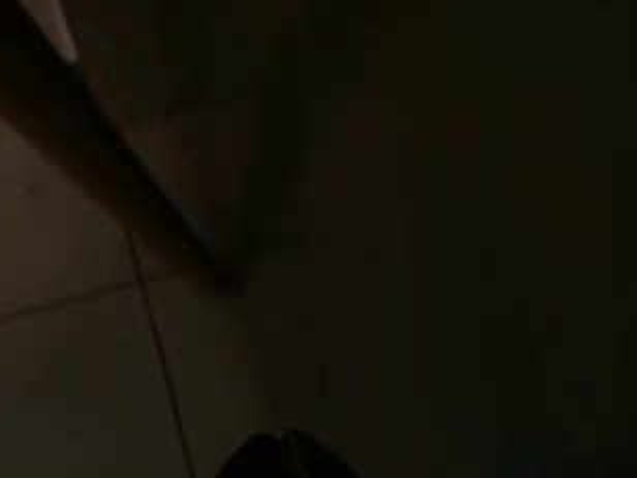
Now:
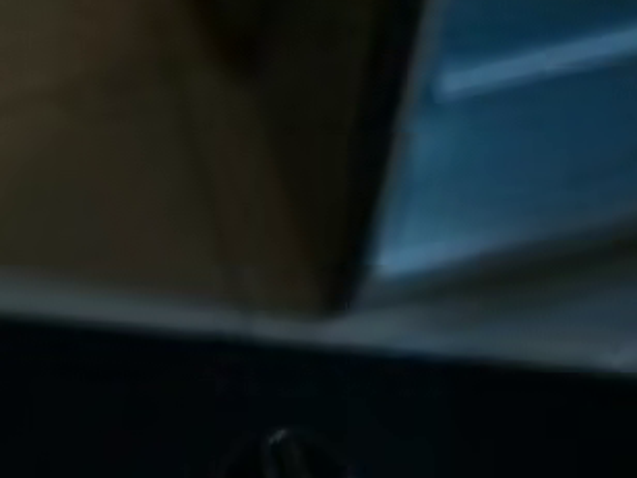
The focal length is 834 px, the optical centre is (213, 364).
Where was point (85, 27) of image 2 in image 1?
[39, 225]
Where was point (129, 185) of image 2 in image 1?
[95, 437]
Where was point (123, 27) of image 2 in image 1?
[85, 226]
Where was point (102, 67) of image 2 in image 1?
[60, 278]
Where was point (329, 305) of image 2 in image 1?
out of view
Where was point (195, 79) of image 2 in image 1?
[173, 297]
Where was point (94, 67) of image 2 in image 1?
[50, 278]
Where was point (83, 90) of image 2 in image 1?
[38, 308]
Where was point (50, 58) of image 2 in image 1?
out of view
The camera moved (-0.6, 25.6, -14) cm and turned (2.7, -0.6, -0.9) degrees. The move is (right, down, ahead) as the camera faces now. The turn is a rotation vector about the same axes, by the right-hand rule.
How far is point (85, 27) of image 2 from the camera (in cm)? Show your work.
Match in image 1: (39, 225)
Lens distortion: small
With the camera's turn undone = (39, 225) rotated by (-2.7, 0.6, 0.9) degrees = (51, 263)
Shift in y = 263 - 27 = 236 px
Pixels from centre = 263 - 364 = -101 px
Depth = (focal length * move down - pixels from centre * move ahead) / shift = (834 * 25.6 - (-101) * (-14)) / 236 = (21350.4 - 1414) / 236 = 19936.4 / 236 = 84.5 cm
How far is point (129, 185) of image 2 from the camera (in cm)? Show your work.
Match in image 1: (95, 437)
Lens distortion: small
With the camera's turn undone = (95, 437) rotated by (-2.7, 0.6, 0.9) degrees = (102, 475)
Shift in y = 475 - 185 = 290 px
Pixels from centre = 475 - 364 = 111 px
Depth = (focal length * move down - pixels from centre * move ahead) / shift = (834 * 25.6 - 111 * (-14)) / 290 = (21350.4 - (-1554)) / 290 = 22904.4 / 290 = 79.0 cm
